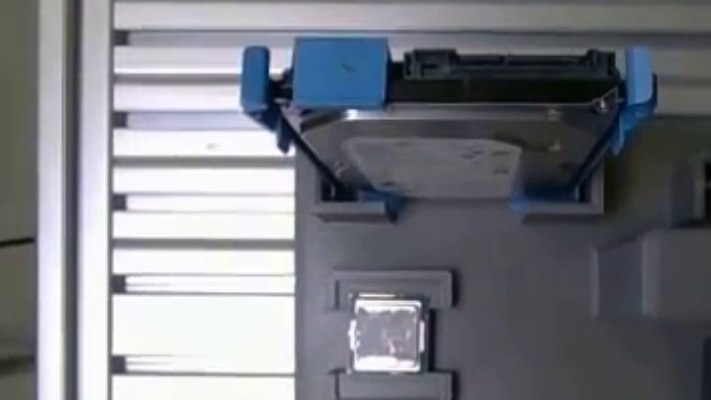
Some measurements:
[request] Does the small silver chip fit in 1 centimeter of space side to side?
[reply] no
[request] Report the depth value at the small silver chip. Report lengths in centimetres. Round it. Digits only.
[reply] 36
